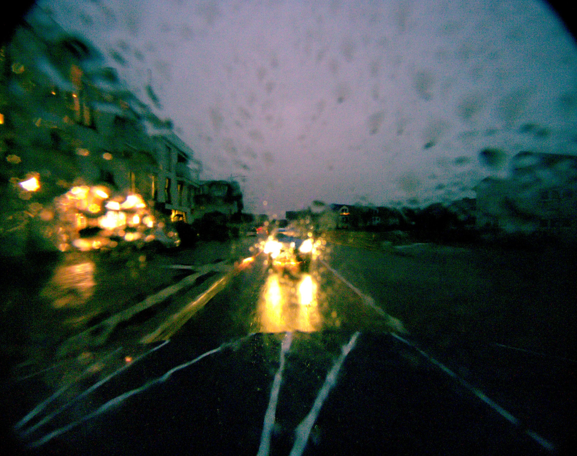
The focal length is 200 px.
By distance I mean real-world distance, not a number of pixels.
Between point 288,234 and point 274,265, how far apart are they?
1815 mm

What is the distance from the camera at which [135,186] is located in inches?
601

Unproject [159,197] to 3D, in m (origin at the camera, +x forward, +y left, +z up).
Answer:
(18.11, 11.62, 2.92)

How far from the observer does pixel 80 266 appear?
284 inches

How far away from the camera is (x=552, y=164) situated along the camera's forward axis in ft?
64.9

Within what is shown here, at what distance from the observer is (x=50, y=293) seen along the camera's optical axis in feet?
14.8

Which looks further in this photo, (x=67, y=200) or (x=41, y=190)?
(x=67, y=200)

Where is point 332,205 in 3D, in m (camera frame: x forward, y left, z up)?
(68.97, -14.51, 8.34)

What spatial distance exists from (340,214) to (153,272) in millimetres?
63161

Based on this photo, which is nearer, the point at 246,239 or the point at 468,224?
the point at 246,239

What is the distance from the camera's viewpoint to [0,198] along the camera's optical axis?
7.52 metres

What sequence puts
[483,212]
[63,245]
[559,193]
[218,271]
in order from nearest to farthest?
[218,271] < [63,245] < [559,193] < [483,212]

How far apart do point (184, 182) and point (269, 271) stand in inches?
758

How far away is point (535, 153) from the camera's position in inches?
838

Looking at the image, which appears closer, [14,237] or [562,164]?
[14,237]

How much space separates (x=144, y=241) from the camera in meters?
9.80

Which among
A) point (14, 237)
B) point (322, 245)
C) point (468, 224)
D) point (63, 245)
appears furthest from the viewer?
point (468, 224)

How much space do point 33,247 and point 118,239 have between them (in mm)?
2891

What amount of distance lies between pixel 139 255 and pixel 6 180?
4.74 meters

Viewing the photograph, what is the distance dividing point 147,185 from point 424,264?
63.5ft

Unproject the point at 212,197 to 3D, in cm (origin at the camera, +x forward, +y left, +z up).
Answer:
(3599, 1363, 574)

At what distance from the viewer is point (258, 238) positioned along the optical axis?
101 ft

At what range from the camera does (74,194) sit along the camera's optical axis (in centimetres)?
1023
